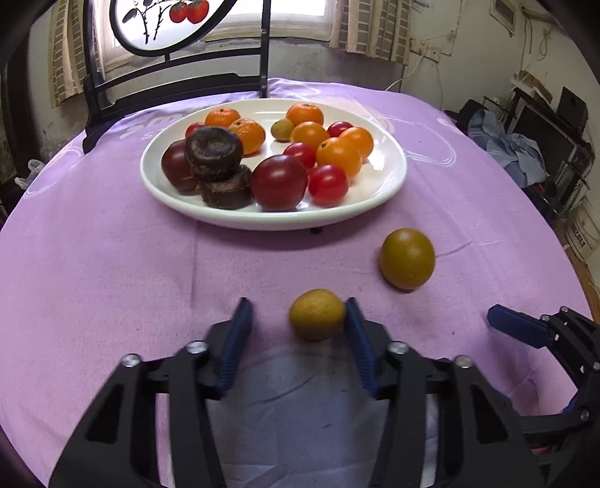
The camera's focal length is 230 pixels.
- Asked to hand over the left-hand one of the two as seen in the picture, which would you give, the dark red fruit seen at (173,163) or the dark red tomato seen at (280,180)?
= the dark red fruit
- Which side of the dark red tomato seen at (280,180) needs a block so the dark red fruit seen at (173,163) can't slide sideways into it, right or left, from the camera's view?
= left
